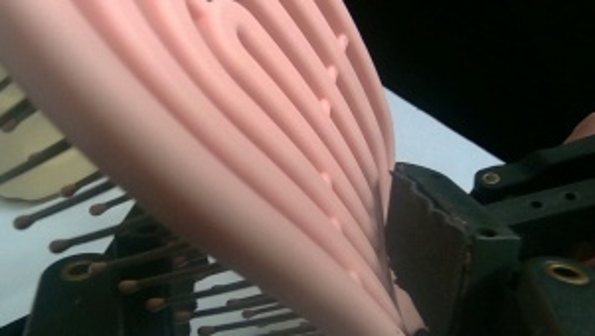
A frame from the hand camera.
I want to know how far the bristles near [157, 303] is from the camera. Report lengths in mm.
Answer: Approximately 74mm
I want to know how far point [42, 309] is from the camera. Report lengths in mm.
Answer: Approximately 59mm
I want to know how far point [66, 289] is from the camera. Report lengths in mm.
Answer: Approximately 63mm
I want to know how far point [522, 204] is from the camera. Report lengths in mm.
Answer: Approximately 145mm
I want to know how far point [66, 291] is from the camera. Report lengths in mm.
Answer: Approximately 62mm
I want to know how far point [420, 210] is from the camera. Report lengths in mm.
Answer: Approximately 90mm
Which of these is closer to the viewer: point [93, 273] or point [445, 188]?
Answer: Point [93, 273]
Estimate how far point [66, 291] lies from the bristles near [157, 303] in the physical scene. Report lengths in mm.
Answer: Approximately 17mm
